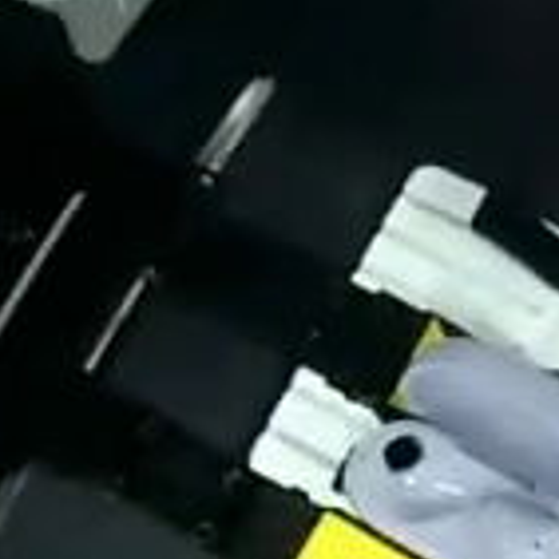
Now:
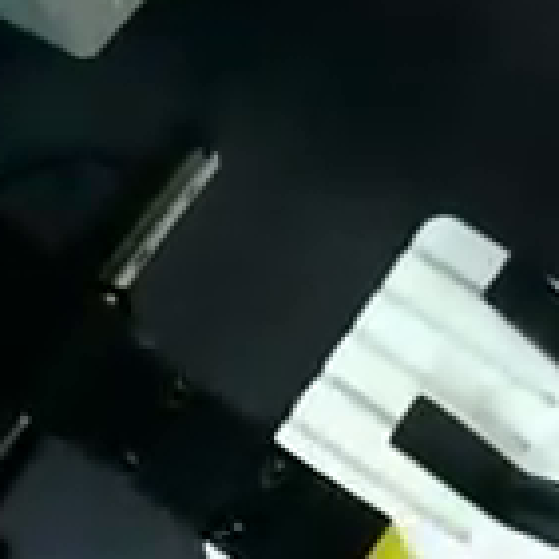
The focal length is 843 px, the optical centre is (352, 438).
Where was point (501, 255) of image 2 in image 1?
[480, 193]
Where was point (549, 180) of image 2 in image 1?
[516, 128]
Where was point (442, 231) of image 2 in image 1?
[427, 179]
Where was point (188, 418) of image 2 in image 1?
[274, 259]
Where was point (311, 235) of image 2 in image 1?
[315, 192]
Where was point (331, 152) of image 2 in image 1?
[325, 122]
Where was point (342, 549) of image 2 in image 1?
[399, 338]
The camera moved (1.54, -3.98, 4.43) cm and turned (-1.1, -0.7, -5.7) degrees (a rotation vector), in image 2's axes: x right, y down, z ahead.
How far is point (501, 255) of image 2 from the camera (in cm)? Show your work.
In image 1: (480, 193)
Lens distortion: too large to triangulate
Depth by eye ≈ 31.4 cm
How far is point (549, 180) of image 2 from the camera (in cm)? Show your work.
In image 1: (516, 128)
Lens distortion: too large to triangulate
Depth by eye ≈ 32.5 cm
